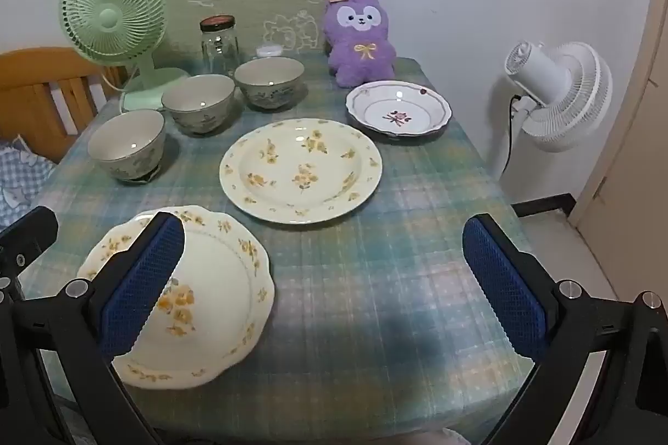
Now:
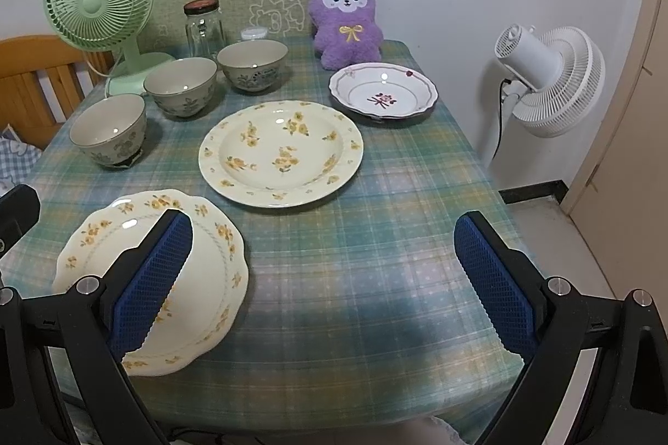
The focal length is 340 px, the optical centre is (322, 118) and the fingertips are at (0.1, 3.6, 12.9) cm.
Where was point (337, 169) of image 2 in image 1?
[357, 186]
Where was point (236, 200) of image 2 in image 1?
[259, 216]
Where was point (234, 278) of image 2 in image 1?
[259, 293]
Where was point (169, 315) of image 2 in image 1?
[193, 329]
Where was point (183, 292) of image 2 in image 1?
[207, 306]
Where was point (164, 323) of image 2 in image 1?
[187, 336]
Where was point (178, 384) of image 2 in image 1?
[203, 397]
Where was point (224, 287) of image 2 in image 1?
[249, 301]
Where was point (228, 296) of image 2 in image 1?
[254, 311]
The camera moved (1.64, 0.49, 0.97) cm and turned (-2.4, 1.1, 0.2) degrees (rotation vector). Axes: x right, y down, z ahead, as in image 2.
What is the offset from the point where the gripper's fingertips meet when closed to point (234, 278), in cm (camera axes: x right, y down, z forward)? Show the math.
Same point in image 1: (259, 293)
Lens distortion: too large to triangulate
Depth by eye ≈ 27.3 cm
Right of the camera ≈ -7.9 cm
Down from the camera ≈ 14.3 cm
From the fingertips = (right, down, depth) - fingertips = (-7.9, 14.3, 27.3) - (0.1, 3.6, 12.9) = (-8.0, 10.7, 14.4) cm
Between the fingers? no
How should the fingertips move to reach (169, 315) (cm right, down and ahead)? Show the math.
Same point in image 1: (193, 329)
Lens distortion: too large to triangulate
Depth by eye ≈ 25.5 cm
Right of the camera ≈ -14.3 cm
Down from the camera ≈ 18.4 cm
From the fingertips = (right, down, depth) - fingertips = (-14.3, 18.4, 25.5) - (0.1, 3.6, 12.9) = (-14.4, 14.8, 12.6) cm
Between the fingers? no
